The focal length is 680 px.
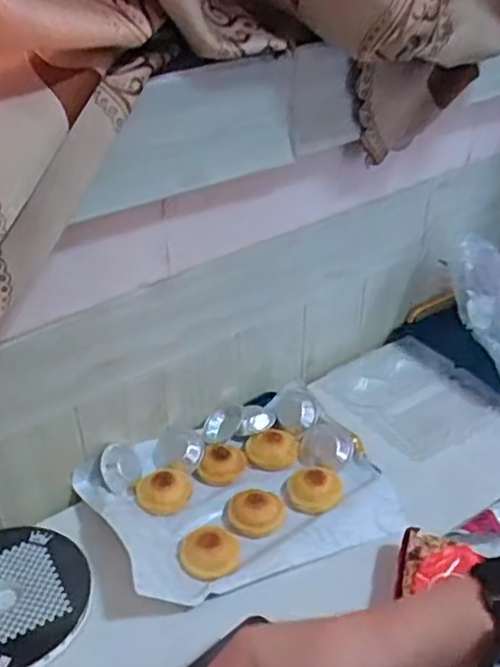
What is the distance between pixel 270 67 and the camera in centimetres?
68.2

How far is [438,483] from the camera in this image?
84.9 centimetres

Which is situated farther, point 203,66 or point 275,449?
point 275,449

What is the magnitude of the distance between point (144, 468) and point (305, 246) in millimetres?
356

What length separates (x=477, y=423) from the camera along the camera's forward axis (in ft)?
3.04

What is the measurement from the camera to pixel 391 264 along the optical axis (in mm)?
1034

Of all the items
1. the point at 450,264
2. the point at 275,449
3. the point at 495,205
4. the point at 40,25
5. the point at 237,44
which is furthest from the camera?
the point at 495,205

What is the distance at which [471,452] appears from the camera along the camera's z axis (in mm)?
888

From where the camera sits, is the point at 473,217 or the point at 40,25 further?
the point at 473,217

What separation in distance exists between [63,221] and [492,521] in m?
0.55

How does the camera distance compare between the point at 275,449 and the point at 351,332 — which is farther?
the point at 351,332

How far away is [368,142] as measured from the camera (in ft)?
2.74

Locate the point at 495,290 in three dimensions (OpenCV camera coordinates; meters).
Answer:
(0.368, -0.063, 1.038)

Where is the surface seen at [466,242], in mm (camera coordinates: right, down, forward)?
(317, -133, 1017)

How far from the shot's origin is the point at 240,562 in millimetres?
716

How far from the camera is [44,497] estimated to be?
31.42 inches

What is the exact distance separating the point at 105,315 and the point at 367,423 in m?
0.39

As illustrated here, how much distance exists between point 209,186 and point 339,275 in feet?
1.05

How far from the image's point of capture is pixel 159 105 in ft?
2.05

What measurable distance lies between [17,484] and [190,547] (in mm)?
216

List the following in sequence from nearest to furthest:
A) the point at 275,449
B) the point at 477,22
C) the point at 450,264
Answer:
1. the point at 477,22
2. the point at 275,449
3. the point at 450,264

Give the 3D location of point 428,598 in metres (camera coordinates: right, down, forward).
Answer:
(0.101, 0.150, 0.383)

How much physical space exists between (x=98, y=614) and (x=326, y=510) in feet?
0.90
